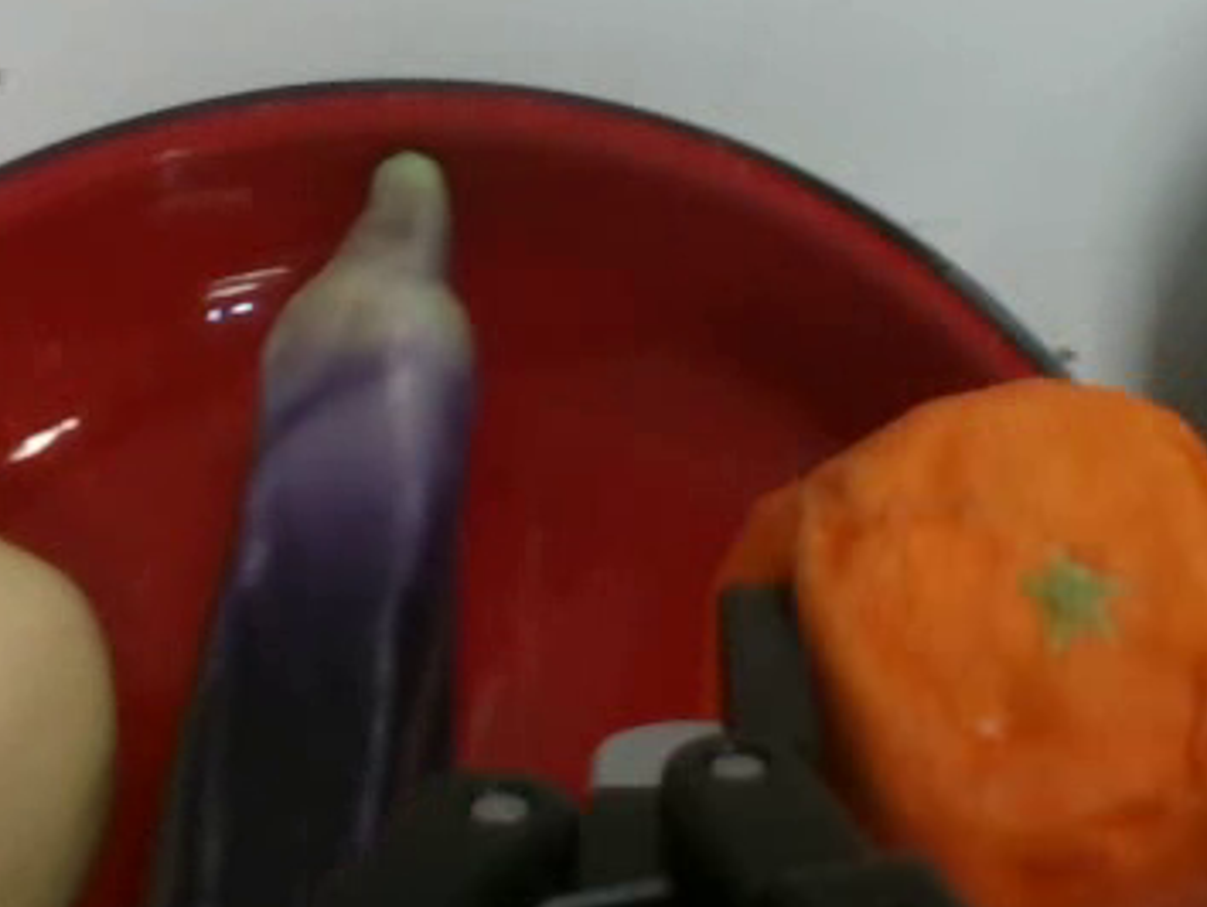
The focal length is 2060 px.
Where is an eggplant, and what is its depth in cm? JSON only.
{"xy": [322, 714], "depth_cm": 26.2}
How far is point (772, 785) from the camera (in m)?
0.13
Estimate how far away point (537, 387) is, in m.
0.31
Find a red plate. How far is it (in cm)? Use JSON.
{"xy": [32, 356], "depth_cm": 30.9}
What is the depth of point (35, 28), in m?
0.35
